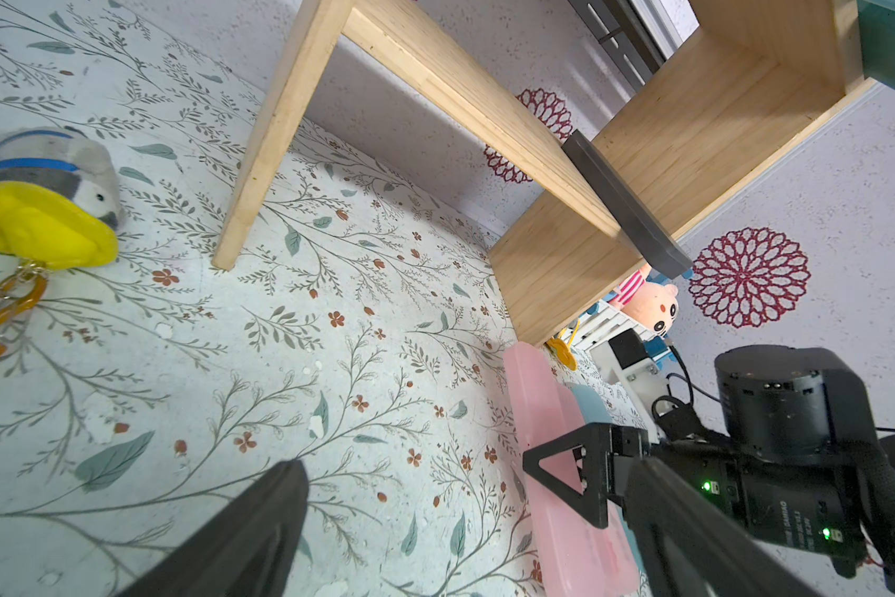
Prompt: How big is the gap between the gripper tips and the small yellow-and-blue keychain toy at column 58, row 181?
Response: 0.286 metres

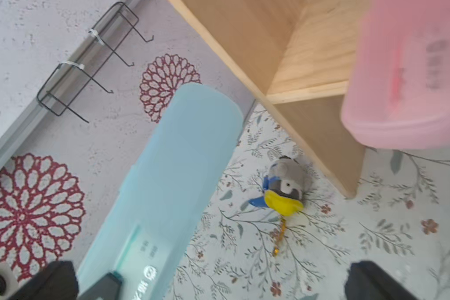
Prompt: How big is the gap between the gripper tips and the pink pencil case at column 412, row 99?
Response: 0.155 metres

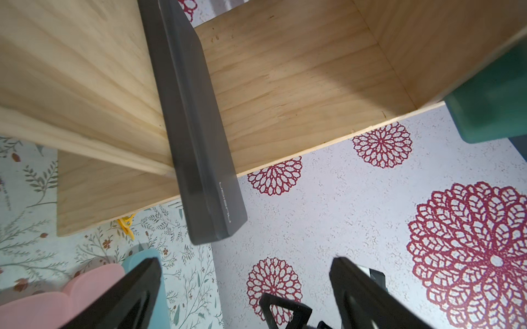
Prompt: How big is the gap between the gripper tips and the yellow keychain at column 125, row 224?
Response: 0.305 metres

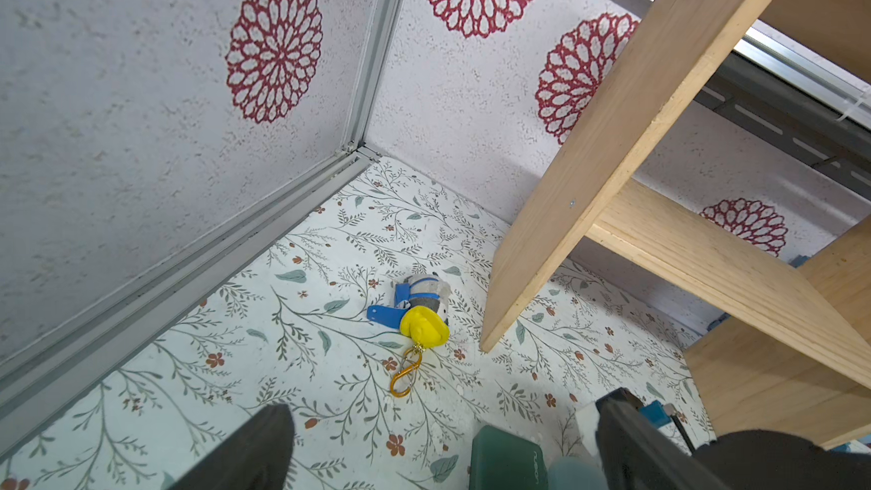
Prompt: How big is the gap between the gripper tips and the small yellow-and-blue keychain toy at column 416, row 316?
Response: 0.292 metres

